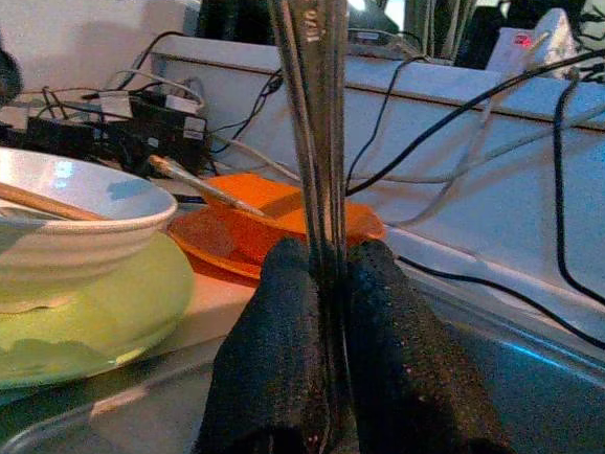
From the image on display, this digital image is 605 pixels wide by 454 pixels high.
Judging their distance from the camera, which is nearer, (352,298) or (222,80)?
(352,298)

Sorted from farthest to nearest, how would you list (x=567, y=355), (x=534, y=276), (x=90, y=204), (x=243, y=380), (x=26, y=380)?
(x=534, y=276)
(x=567, y=355)
(x=90, y=204)
(x=26, y=380)
(x=243, y=380)

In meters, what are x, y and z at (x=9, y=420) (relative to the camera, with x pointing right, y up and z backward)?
(-0.111, -0.073, -0.160)

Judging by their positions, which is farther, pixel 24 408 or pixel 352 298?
pixel 24 408

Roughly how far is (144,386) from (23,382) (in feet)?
0.173

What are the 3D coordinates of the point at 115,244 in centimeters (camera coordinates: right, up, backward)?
(-8.9, -0.8, -19.9)

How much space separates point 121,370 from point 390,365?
6.95 inches

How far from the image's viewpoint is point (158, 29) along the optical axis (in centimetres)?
80.1

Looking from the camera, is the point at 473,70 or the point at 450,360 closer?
the point at 450,360

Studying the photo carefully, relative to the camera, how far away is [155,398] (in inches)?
7.65

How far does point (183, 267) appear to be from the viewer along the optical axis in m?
0.307

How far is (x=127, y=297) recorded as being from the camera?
0.826 ft

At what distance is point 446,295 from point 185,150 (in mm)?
457

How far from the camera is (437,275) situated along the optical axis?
48.2 centimetres

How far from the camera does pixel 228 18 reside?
733mm

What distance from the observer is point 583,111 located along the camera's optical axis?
37.8cm

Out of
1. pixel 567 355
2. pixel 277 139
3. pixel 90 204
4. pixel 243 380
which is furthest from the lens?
pixel 277 139

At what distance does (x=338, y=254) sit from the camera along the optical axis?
3.44 inches

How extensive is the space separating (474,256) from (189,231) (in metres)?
0.309

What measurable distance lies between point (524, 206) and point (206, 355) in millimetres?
356

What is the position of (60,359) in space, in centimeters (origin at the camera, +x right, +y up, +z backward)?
(-10.4, -5.7, -18.0)

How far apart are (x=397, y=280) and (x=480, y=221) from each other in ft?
1.385

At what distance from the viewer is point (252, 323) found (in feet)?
0.225
